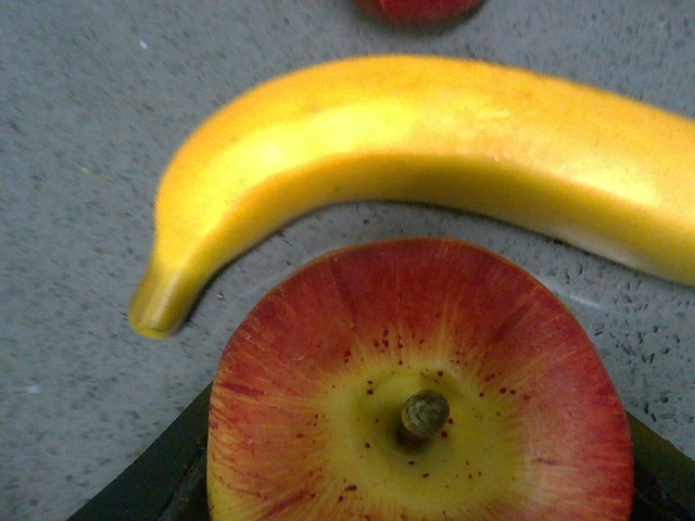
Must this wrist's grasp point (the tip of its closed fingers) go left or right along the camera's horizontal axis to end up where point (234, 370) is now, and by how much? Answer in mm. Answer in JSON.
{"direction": "left", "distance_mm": 26}

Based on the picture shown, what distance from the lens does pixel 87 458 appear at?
0.13 meters

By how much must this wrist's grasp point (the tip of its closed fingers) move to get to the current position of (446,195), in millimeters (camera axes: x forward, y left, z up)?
(24, -20, 42)

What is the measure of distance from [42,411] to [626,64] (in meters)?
0.23

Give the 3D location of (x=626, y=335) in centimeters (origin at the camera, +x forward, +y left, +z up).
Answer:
(12.6, -8.2, -2.0)

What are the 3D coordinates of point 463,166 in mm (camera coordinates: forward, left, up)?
(113, -30, 26)

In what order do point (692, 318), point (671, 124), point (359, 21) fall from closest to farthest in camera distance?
point (671, 124) < point (692, 318) < point (359, 21)

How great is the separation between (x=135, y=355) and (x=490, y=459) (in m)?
0.12

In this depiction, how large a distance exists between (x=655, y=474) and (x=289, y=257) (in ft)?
0.37

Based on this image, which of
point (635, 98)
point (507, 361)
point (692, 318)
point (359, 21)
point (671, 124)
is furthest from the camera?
point (359, 21)

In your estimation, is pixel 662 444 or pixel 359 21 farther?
pixel 359 21

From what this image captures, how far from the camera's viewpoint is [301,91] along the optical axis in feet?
0.39

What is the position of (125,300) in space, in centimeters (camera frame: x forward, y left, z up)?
(15.0, 7.7, -1.1)

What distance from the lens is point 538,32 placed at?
0.534ft

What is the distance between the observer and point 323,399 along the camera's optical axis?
0.06 meters

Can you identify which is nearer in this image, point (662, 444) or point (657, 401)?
point (662, 444)

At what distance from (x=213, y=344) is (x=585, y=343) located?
0.11m

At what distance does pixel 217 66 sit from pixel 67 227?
0.287 ft

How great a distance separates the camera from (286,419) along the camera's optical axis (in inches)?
2.44

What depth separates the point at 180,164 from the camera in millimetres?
129

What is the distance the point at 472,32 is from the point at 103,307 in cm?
17.1

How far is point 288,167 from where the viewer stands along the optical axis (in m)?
0.12

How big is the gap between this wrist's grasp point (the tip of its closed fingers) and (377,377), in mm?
38

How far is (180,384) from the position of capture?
138mm

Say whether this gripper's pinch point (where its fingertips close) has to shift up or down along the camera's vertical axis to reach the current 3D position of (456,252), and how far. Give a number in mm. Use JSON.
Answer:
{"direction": "up", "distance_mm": 24}

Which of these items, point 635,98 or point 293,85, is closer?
point 293,85

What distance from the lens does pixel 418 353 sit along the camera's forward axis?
0.212 ft
